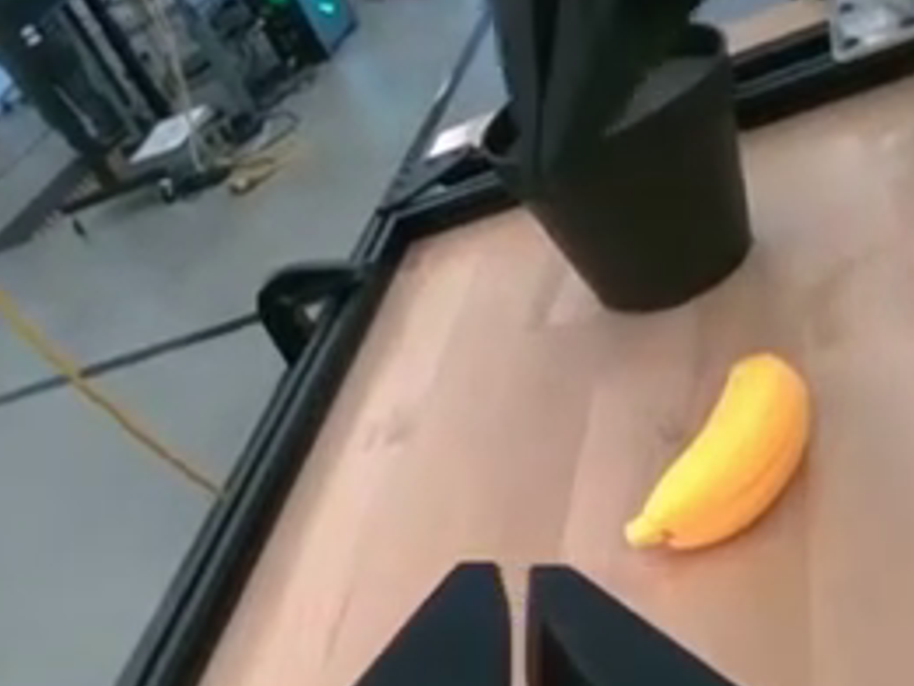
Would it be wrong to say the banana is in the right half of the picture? no
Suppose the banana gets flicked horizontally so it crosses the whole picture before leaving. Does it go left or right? left
